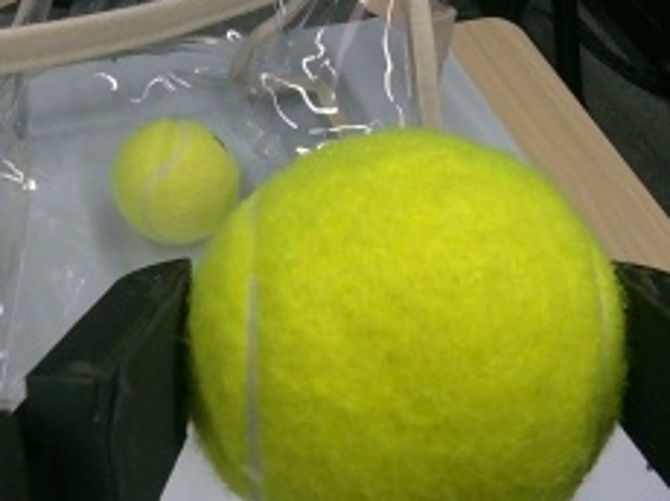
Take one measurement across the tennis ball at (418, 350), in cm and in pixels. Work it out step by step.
Actual size ~ 5.7 cm
Opposite edges: (190, 350), (621, 350)
Size in the image = 621 - 190 = 431 px
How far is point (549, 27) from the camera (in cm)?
157.4
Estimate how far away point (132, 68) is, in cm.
41.8
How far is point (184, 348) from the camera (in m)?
0.09
